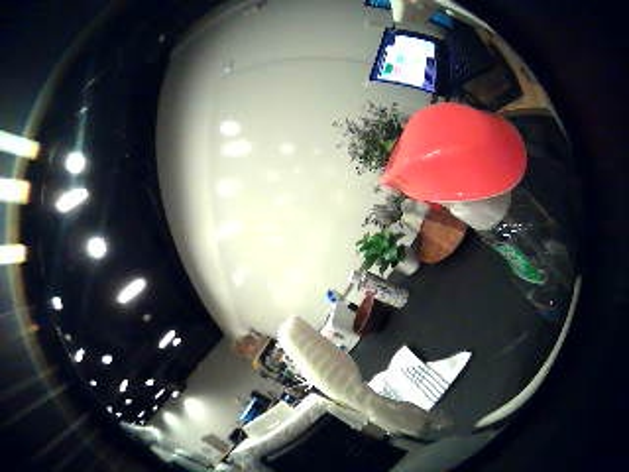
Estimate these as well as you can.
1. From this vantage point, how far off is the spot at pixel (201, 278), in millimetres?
Around 2654 millimetres
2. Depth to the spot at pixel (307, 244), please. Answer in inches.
Around 35.8 inches
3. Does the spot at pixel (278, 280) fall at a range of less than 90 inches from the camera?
Yes
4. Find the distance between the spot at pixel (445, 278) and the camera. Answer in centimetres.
Around 29.4 centimetres
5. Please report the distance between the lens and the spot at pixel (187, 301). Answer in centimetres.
Around 319.3 centimetres
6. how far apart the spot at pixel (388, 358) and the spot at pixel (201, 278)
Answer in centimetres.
Around 354.3 centimetres
